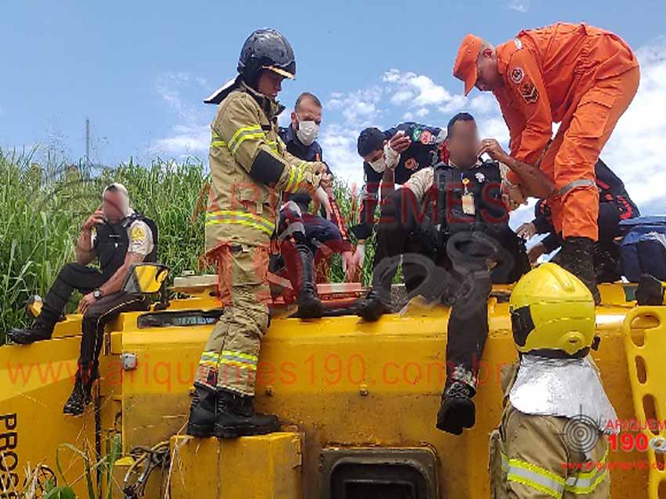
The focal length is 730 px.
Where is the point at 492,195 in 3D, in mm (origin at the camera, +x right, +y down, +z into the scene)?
(784, -267, 3627)

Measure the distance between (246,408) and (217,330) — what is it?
1.19ft

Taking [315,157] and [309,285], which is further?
[315,157]

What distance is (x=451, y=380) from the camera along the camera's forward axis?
281 centimetres

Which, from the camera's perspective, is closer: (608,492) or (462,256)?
(608,492)

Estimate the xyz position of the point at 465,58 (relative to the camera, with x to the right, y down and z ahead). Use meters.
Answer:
(0.71, -1.03, 3.96)

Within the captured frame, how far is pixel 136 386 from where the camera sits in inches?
139

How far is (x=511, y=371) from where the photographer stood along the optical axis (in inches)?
108

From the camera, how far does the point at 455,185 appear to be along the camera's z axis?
3.60m

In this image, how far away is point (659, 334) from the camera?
2.68m

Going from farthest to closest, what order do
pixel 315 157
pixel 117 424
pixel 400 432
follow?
pixel 315 157 → pixel 117 424 → pixel 400 432

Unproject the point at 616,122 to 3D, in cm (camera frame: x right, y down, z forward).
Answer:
(146, -66, 381)

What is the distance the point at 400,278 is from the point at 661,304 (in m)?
5.06

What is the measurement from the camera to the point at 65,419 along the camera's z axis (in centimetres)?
395

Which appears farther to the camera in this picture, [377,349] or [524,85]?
[524,85]

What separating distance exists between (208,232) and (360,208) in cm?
175

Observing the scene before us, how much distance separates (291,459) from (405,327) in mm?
730

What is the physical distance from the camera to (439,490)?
295 cm

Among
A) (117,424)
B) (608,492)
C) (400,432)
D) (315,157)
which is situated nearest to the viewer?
(608,492)

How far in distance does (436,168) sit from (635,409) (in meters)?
1.55

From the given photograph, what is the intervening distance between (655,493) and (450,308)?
3.52ft

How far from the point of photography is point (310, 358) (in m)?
3.21

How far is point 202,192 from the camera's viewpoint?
384cm
